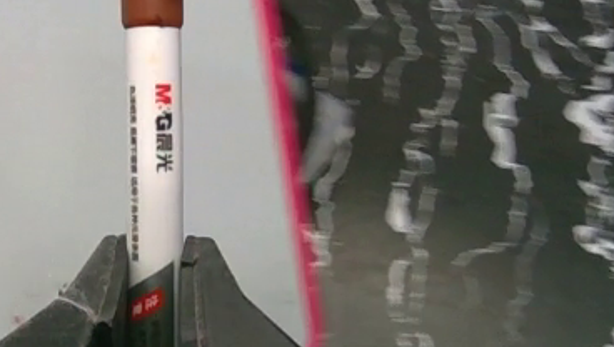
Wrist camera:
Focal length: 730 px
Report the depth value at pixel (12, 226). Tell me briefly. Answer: Pixel (12, 226) appears at a camera distance of 28.9 centimeters.
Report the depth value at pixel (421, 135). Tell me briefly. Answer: Pixel (421, 135) appears at a camera distance of 44.2 centimeters.
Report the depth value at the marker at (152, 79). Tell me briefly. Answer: The marker at (152, 79) appears at a camera distance of 12.2 centimeters.
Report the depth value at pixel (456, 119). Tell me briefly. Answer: Pixel (456, 119) appears at a camera distance of 44.9 centimeters.
